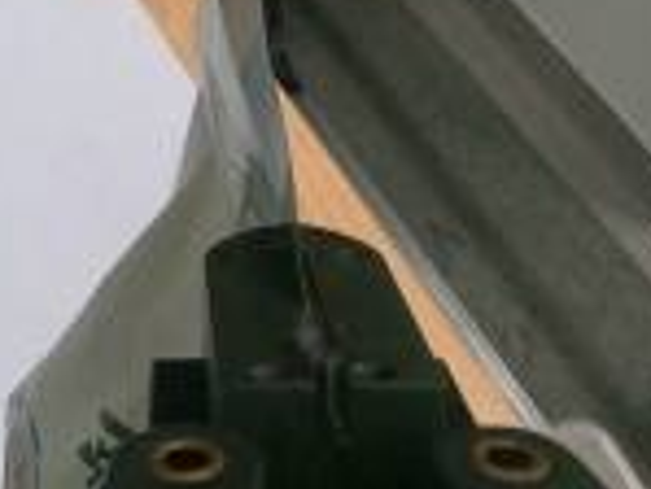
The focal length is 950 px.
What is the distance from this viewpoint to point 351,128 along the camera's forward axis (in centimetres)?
153.3

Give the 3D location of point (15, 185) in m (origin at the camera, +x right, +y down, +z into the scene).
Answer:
(-0.122, -0.023, 0.361)

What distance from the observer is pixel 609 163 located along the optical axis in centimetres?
178.0

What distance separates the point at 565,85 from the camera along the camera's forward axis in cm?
179.8

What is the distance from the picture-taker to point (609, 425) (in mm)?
1414

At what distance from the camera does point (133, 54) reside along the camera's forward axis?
0.43 meters

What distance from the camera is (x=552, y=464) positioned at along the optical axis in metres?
0.07

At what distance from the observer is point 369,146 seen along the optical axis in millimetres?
1523

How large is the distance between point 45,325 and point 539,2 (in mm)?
1604

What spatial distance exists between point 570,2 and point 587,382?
703mm

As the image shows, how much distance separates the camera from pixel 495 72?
178.7cm

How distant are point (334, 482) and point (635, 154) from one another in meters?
1.76

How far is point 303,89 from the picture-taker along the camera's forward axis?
153.7cm

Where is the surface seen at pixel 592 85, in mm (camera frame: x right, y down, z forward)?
(468, -285, 1771)

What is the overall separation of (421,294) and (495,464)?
0.38m

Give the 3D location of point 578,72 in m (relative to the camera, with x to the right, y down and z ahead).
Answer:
(0.448, -0.310, 1.779)
